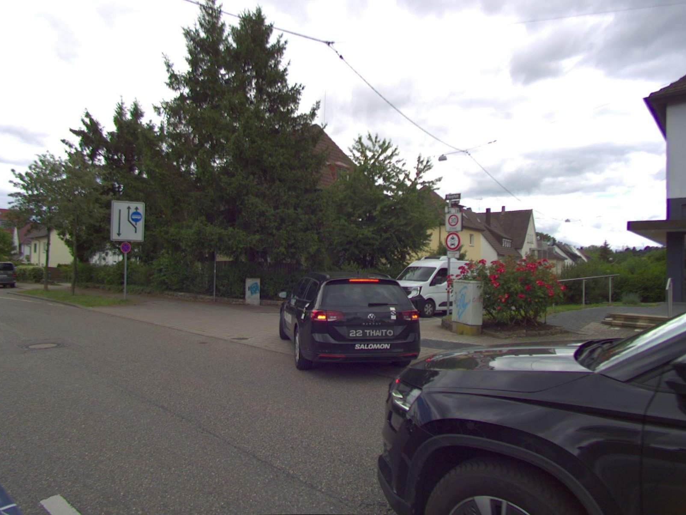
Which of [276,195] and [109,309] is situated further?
[276,195]

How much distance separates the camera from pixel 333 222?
19.5 m

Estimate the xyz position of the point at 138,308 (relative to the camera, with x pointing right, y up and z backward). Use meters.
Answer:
(-7.32, -1.78, -14.82)

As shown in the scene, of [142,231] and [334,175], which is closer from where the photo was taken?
[142,231]

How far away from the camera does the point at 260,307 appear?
57.3 ft

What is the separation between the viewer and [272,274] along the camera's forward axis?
18.8m

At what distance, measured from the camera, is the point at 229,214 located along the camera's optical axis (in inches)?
757

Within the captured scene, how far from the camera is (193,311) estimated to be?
48.2 feet

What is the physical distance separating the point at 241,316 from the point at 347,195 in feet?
43.1

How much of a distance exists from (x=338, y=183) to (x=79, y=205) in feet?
46.3

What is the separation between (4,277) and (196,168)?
73.6 ft

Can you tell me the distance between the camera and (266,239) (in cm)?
1714

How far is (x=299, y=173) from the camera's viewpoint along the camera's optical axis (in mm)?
19002

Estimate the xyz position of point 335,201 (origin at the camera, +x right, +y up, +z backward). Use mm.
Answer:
(-394, 2641, -20808)

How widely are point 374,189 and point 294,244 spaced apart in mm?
9283

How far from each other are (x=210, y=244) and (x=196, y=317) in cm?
632

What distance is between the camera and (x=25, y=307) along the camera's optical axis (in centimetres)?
1468

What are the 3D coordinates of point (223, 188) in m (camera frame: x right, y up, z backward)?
(-5.91, 3.30, -20.71)

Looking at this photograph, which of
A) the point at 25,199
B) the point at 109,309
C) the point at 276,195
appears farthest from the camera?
the point at 25,199

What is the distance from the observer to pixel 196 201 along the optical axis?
17.7 meters

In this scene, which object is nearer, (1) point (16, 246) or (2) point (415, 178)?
(2) point (415, 178)

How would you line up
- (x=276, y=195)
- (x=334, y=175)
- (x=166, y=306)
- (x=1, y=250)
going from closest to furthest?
1. (x=166, y=306)
2. (x=276, y=195)
3. (x=334, y=175)
4. (x=1, y=250)

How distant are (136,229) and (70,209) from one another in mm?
5631
